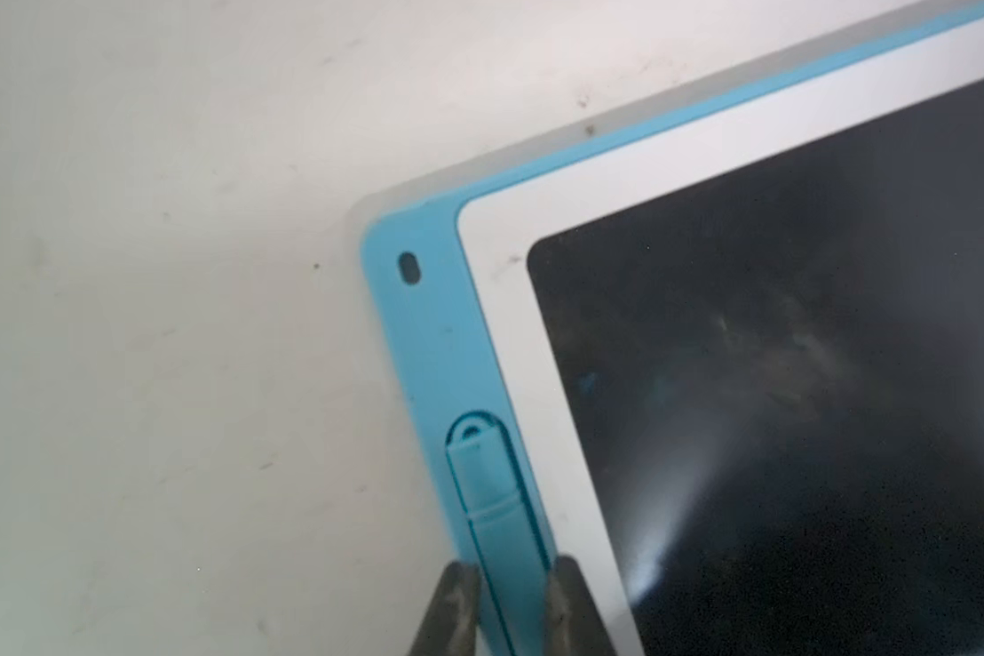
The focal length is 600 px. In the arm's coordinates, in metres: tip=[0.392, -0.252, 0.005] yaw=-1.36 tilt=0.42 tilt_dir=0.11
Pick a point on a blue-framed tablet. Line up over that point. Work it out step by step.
Blue-framed tablet: pixel (786, 327)
Spot straight below the gripper: (513, 589)
Offset right in the picture ≈ 0.042 m
Offset up in the picture ≈ 0.039 m
Picture right, in the arm's axes = (cos(yaw), sin(yaw)) = (cos(-1.36), sin(-1.36)) = (0.209, -0.978)
Picture up, in the arm's axes = (-sin(yaw), cos(yaw)) = (0.978, 0.209)
Move = offset right × picture right + offset up × picture up = 0.042 × (0.209, -0.978) + 0.039 × (0.978, 0.209) = (0.047, -0.033) m
New position = tip + move = (0.392, -0.252) + (0.047, -0.033) = (0.439, -0.285) m
Length of the move = √(0.047² + (-0.033)²) = 0.057 m
Lined up before moving (within 0.02 m)? 0.057 ≥ 0.02, so no
